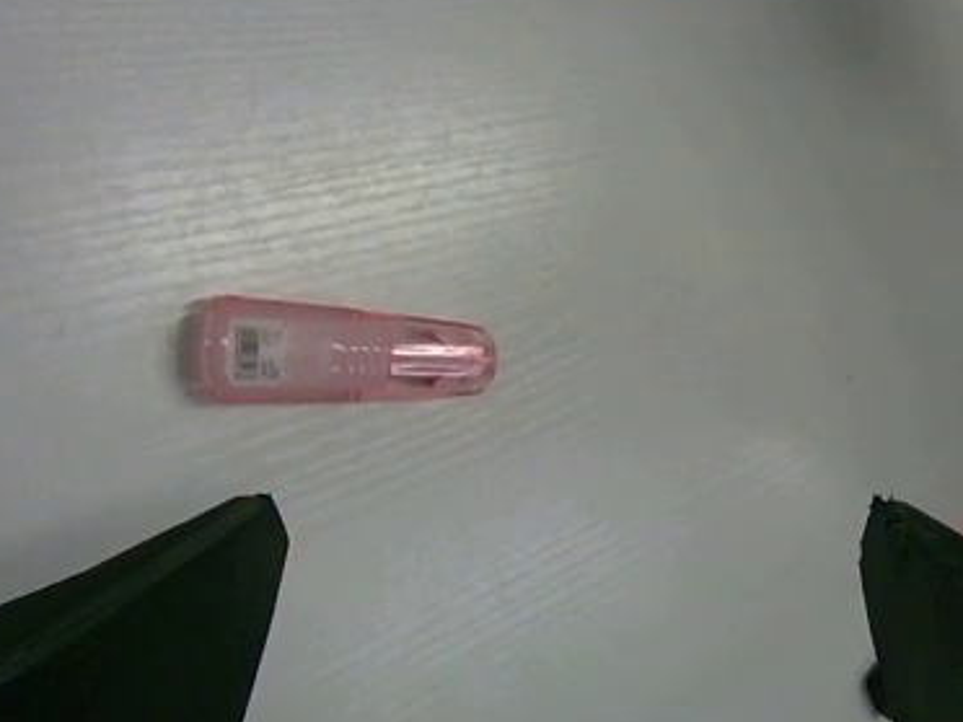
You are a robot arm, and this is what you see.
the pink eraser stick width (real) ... 2.4 centimeters
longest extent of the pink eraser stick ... 8.5 centimeters
